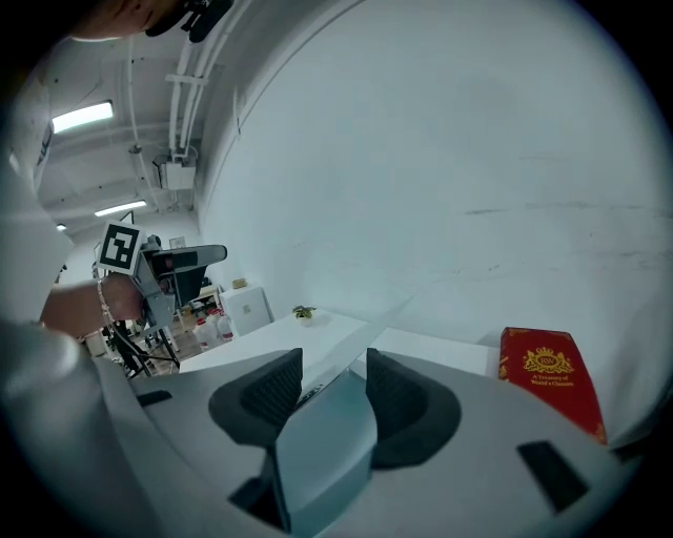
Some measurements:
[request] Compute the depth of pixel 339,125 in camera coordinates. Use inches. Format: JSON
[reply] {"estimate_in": 17.1}
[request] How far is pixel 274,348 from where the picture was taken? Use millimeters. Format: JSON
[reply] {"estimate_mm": 466}
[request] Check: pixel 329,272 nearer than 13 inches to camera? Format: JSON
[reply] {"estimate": false}
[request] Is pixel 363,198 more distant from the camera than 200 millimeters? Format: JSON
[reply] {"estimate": true}
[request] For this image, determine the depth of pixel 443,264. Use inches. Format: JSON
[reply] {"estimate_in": 14.2}
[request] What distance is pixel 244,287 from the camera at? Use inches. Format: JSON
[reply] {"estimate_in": 44.5}
